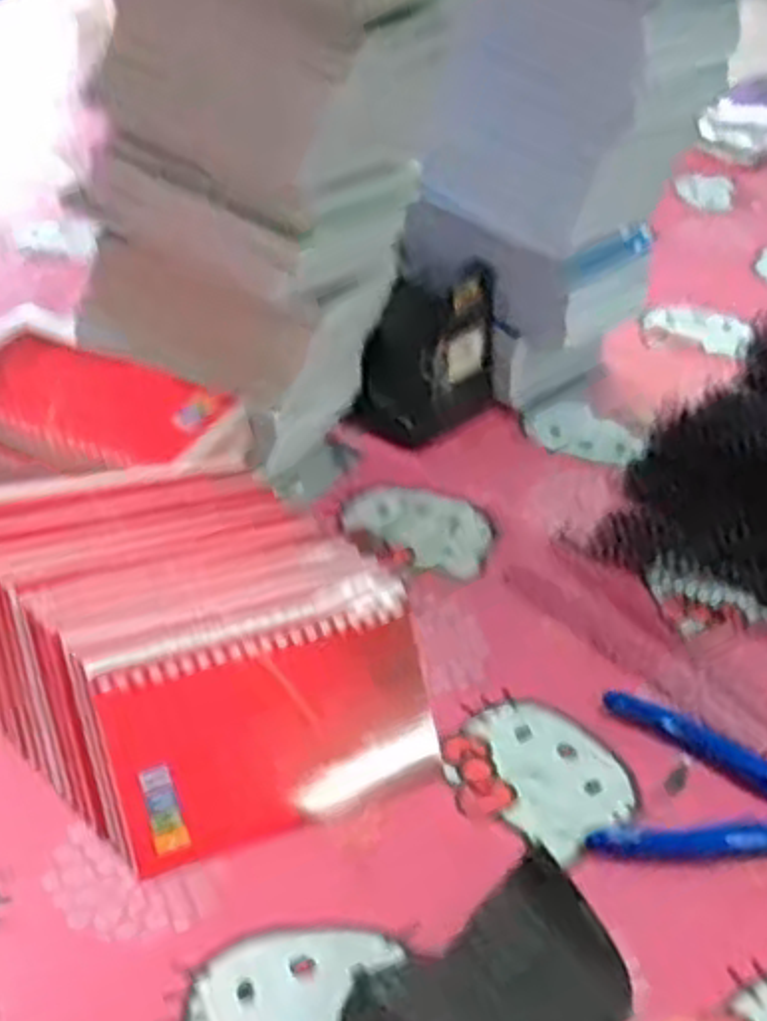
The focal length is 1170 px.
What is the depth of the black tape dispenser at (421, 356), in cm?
65.2
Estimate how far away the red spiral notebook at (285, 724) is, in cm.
45.7
